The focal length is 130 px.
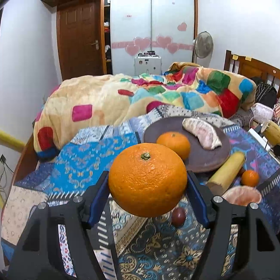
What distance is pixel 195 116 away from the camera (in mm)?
420

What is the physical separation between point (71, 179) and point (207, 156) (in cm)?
27.2

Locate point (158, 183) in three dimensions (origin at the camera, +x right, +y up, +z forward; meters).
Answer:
(0.012, -0.028, 0.082)

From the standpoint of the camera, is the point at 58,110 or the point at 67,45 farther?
the point at 67,45

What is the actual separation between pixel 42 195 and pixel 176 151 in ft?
1.263

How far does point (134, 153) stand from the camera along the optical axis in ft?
0.332

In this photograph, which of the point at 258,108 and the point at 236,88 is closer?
the point at 236,88

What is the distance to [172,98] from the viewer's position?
22.85 inches

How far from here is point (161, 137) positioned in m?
0.226

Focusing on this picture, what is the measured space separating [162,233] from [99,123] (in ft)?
1.377

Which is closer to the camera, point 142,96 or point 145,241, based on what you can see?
point 145,241

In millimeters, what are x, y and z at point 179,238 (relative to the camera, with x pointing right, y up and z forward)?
(50, -130, 133)

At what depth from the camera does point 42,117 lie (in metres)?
0.498

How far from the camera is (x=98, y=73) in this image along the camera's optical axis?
220.7cm

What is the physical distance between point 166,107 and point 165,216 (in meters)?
0.379

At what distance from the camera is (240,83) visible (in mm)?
509

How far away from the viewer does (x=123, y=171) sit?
0.090 m
